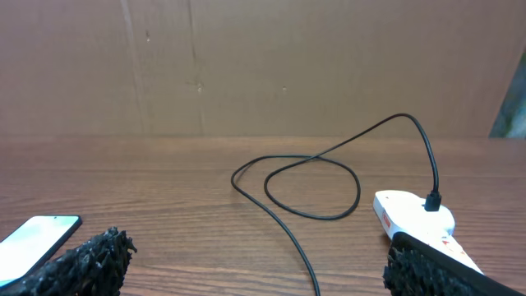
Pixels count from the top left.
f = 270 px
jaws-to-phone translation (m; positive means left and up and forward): [0.286, -0.176, 0.173]
